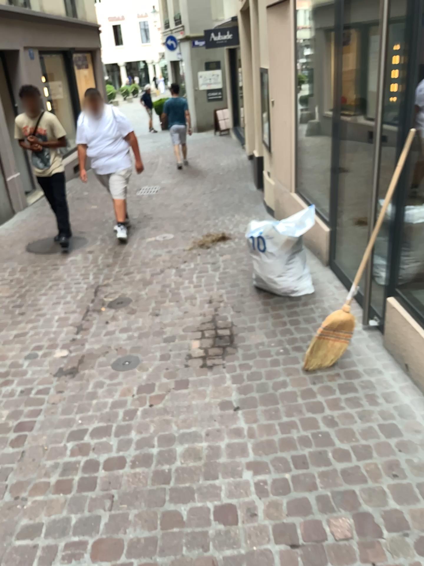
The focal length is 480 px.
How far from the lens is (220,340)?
311cm

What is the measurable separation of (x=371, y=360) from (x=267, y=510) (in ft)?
3.84

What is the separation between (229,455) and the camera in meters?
2.15

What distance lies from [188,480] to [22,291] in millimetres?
2814

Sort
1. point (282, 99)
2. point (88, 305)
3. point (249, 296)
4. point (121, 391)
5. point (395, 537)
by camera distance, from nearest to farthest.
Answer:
point (395, 537)
point (121, 391)
point (249, 296)
point (88, 305)
point (282, 99)

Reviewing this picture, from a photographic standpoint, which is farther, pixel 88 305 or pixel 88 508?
pixel 88 305

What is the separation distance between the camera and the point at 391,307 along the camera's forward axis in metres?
2.74

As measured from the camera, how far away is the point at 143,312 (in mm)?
3654

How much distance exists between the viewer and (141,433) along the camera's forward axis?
2354 millimetres

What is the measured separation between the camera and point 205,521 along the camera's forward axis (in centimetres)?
184

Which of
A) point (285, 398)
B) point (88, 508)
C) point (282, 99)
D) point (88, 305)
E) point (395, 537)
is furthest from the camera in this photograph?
point (282, 99)

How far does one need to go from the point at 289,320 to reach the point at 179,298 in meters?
0.97

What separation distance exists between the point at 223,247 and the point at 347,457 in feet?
9.67

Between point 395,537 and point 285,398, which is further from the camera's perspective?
point 285,398

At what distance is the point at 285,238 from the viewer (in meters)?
3.35

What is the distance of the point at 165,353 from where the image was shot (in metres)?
3.04

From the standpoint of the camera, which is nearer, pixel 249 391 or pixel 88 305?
pixel 249 391

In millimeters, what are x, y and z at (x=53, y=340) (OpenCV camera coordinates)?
(-1119, 450, 3369)

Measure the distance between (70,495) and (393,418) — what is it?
4.94 ft

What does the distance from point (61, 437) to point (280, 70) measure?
3.90 meters

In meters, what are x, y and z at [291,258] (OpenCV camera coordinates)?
(0.59, -0.13, 3.46)

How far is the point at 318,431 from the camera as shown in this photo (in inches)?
88.0

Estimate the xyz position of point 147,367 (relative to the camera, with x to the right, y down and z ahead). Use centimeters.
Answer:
(-39, 55, 292)
